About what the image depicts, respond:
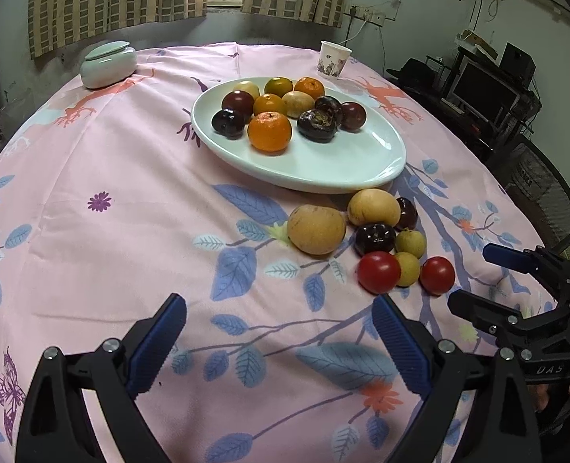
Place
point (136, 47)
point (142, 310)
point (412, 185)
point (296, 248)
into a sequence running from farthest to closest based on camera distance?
point (136, 47) → point (412, 185) → point (296, 248) → point (142, 310)

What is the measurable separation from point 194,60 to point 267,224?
51.1 centimetres

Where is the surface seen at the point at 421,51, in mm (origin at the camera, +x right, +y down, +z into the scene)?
(862, -1107, 1023)

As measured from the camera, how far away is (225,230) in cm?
18.2

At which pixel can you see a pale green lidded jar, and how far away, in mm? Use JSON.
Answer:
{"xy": [108, 64], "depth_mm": 308}

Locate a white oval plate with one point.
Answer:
(317,177)

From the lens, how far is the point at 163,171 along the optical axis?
0.686 feet

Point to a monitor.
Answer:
(481, 90)

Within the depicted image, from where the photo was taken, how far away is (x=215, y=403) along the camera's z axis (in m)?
0.11

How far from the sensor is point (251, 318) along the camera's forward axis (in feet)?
0.47

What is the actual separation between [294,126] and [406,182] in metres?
0.16

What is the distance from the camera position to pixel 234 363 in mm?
127

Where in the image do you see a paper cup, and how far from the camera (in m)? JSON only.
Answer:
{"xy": [333, 59], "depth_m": 0.431}

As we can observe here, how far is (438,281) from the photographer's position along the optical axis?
0.534ft

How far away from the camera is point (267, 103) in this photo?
24.5cm

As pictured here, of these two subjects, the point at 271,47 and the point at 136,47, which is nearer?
the point at 271,47

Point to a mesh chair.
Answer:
[536,173]

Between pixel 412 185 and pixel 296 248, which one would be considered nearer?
pixel 296 248

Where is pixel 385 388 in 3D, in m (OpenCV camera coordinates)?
(0.066, 0.102, 0.125)

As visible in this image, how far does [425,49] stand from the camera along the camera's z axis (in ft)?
3.30

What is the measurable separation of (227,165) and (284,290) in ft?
0.46

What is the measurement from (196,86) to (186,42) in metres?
0.86
